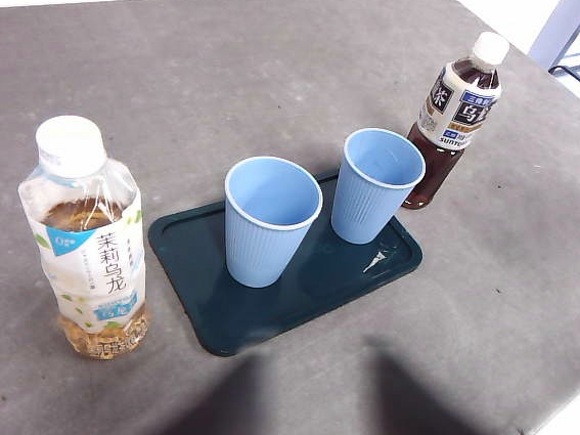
Would you mind estimating how wide the white cap at (69, 140) is?
Answer:
33 mm
Would you mind estimating how wide the blue cup at (383, 166) is?
Answer:
72 mm
Whats the length of the blue cup at (383, 166)
Answer:
120 mm
In three-dimensional space, how far apart are the bottle at (80, 198) and the blue cup at (383, 166)?
Answer:
320 mm
